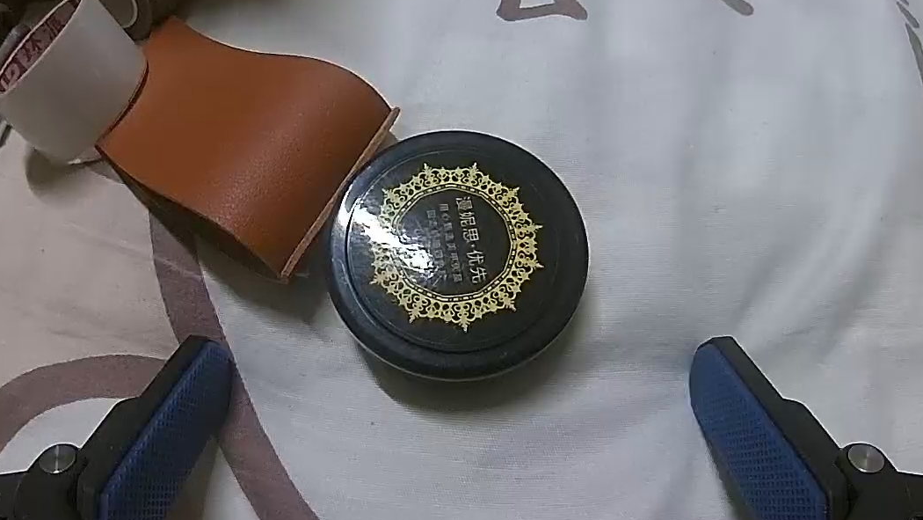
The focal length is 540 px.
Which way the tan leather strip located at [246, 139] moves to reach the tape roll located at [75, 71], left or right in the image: left.
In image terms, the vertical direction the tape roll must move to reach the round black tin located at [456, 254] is down.
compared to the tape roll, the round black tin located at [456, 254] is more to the right in this shot.
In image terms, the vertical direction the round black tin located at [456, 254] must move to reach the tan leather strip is up.
